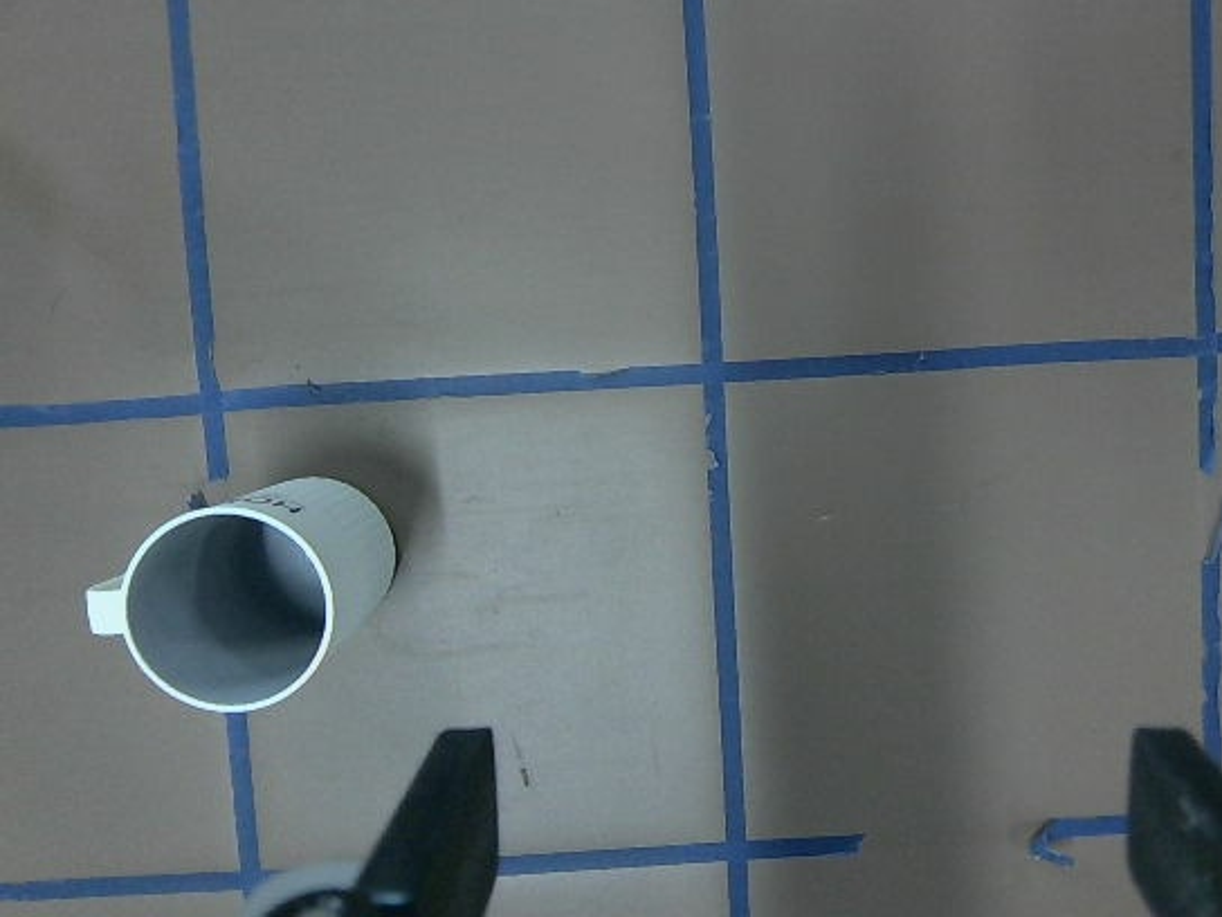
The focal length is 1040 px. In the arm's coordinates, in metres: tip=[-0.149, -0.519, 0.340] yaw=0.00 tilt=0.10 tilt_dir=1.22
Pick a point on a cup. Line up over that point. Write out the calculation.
Cup: at (236, 596)
Where the gripper would land: (734, 485)
Gap right in the image: about -0.233 m
Gap up in the image: about -0.044 m
Image right, in the arm's axes = (cos(yaw), sin(yaw)) = (cos(0.00), sin(0.00)) = (1.000, 0.000)
Image up, in the arm's axes = (-sin(yaw), cos(yaw)) = (0.000, 1.000)
Move = gap right * image right + gap up * image up = -0.233 * (1.000, 0.000) + (-0.044) * (0.000, 1.000) = (-0.233, -0.044) m
Goal = tip + move = (-0.149, -0.519) + (-0.233, -0.044) = (-0.382, -0.563) m
Distance to move = sqrt((-0.233)^2 + (-0.044)^2) = 0.237 m
Lined up to begin with (within 0.02 m)? 0.237 >= 0.02, so no
